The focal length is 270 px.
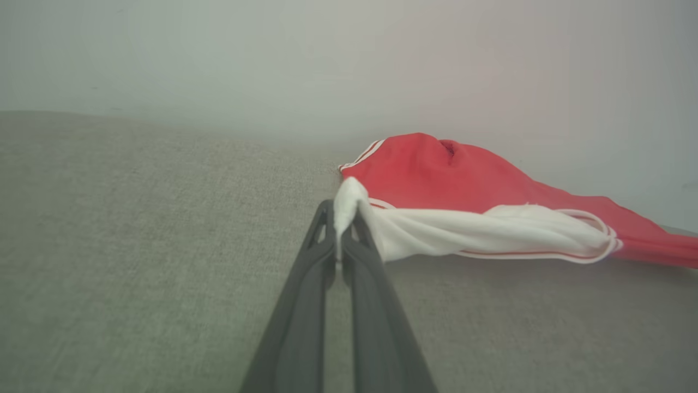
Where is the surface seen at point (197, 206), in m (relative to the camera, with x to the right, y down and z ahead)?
(-0.104, 0.014, 0.186)

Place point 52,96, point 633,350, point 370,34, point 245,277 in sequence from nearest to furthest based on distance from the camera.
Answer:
point 245,277, point 633,350, point 370,34, point 52,96

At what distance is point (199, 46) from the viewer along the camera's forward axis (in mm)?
341

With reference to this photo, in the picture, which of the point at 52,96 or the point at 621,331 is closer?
the point at 621,331

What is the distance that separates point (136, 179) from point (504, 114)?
43.3 centimetres

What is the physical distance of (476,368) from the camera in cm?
14.4

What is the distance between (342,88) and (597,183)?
46.5cm

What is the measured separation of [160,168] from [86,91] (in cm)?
31.7

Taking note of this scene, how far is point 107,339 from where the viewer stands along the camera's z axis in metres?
0.115

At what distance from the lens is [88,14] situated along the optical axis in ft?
1.050

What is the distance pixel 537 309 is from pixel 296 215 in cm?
18.6

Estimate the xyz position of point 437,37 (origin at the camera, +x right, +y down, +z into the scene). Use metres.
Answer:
(0.109, -0.179, 0.320)

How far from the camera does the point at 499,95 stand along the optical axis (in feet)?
1.185

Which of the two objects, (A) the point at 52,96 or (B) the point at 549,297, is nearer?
(B) the point at 549,297

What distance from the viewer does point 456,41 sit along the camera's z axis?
321 mm

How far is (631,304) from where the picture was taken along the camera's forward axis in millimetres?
208

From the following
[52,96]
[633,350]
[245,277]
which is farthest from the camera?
[52,96]

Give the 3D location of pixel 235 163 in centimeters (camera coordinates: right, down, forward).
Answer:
(-9.8, -2.0, 23.5)

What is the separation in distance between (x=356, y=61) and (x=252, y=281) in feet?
0.969

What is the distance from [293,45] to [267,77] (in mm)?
58

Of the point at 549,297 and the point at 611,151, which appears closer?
the point at 549,297

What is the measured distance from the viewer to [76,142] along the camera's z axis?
8.21 inches

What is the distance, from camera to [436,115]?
15.19 inches
